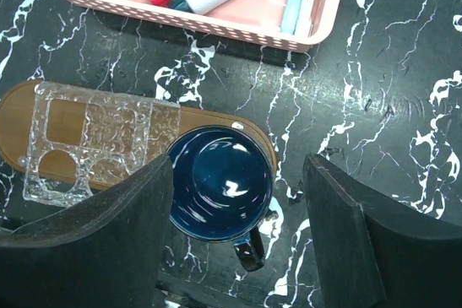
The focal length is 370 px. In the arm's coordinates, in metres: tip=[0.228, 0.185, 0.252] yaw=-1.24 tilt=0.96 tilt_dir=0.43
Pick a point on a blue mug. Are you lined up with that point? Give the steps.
Blue mug: pixel (221, 182)
Where the gripper would land if lowered straight down: (256, 150)
Gap right in the picture ≈ -0.038 m
Gap up in the picture ≈ -0.030 m
Picture right, in the arm's axes = (cos(yaw), sin(yaw)) = (cos(-1.24), sin(-1.24)) = (0.325, -0.946)
Picture up, in the arm's axes = (-sin(yaw), cos(yaw)) = (0.946, 0.325)
Move = gap right × picture right + gap up × picture up = -0.038 × (0.325, -0.946) + (-0.030) × (0.946, 0.325) = (-0.041, 0.026) m
Goal = tip + move = (0.228, 0.185) + (-0.041, 0.026) = (0.187, 0.211) m
Distance to move = √((-0.041)² + 0.026²) = 0.049 m
Lined up (within 0.02 m)? 0.049 ≥ 0.02, so no
